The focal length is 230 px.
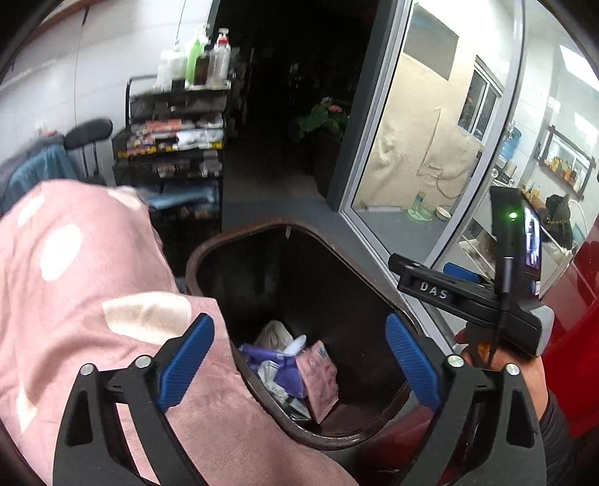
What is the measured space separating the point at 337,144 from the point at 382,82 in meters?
0.729

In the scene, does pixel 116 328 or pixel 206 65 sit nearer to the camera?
pixel 116 328

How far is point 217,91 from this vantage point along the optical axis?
545mm

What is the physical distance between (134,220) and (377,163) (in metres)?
1.540

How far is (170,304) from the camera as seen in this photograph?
149 millimetres

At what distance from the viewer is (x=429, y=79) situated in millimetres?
1074

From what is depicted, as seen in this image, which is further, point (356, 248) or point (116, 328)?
point (356, 248)

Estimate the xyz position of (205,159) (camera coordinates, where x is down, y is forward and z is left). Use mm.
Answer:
(-255, 564, 262)

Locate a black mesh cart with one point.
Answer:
(175, 146)

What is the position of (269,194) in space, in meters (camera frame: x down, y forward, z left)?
(-0.451, 1.792, 0.247)

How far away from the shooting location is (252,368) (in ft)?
1.204

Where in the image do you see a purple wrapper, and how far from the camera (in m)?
(270, 355), 0.372 m

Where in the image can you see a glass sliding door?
[411,149]

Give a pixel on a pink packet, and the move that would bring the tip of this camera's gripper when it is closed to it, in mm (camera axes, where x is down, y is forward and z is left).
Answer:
[318, 378], offset (190, 232, -33)

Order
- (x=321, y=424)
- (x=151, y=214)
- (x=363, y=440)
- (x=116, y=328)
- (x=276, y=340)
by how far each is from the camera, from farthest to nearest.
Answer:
(x=151, y=214), (x=276, y=340), (x=321, y=424), (x=363, y=440), (x=116, y=328)

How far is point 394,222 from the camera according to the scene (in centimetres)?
169.2

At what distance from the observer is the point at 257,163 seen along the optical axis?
224.8 cm

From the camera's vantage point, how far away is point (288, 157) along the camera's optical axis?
2586 mm

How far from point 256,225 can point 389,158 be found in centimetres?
147.5

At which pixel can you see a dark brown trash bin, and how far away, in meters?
(261,228), 0.341 meters

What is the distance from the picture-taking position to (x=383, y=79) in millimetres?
1039

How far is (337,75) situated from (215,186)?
8.194 feet
